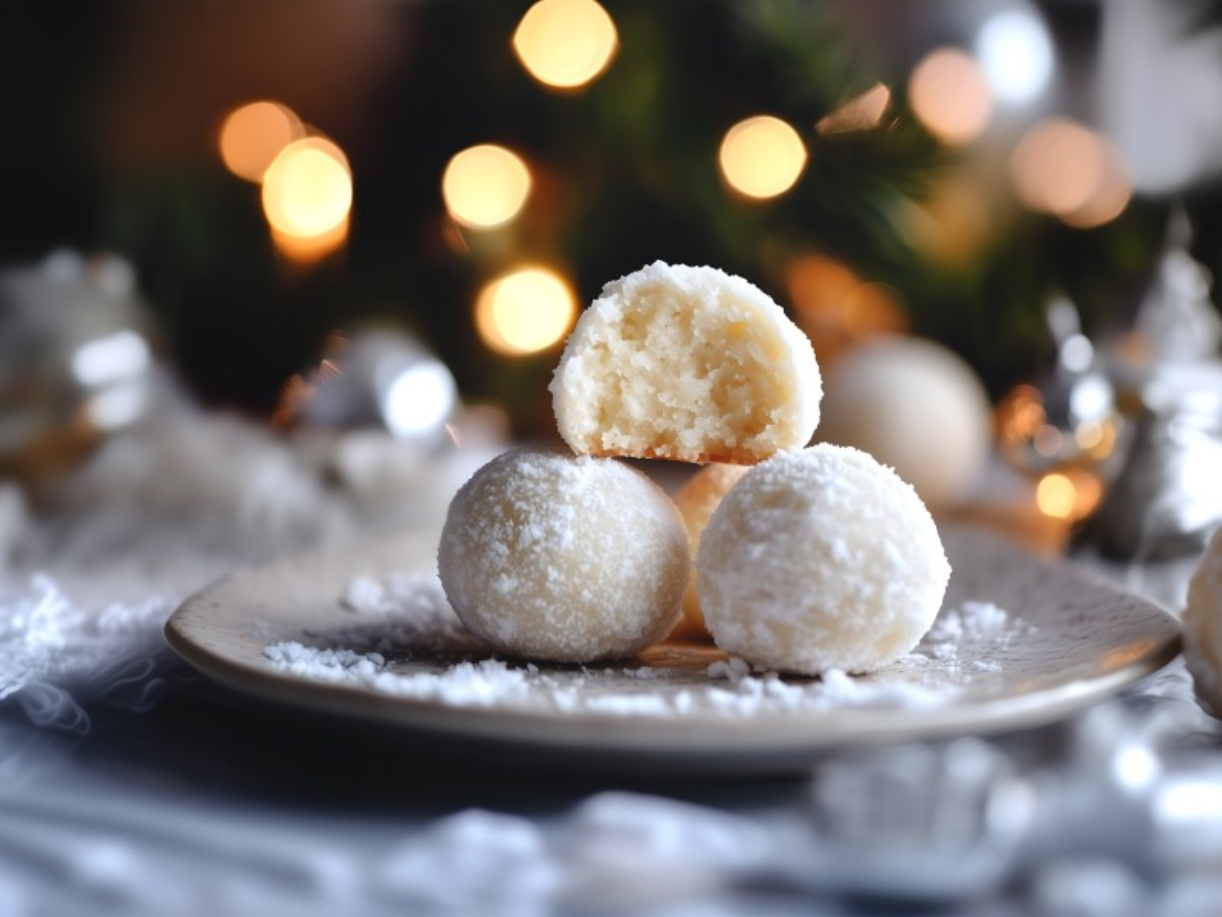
The snowball cookie at (685, 372) is approximately 0.041 m in width.
The breadth of the white ball ornament is about 0.043 m.
Tip to tip, the ceramic plate at (671, 688) measures about 0.139 m.
The snowball cookie at (685, 372) lies at roughly 0.336 m from the camera.
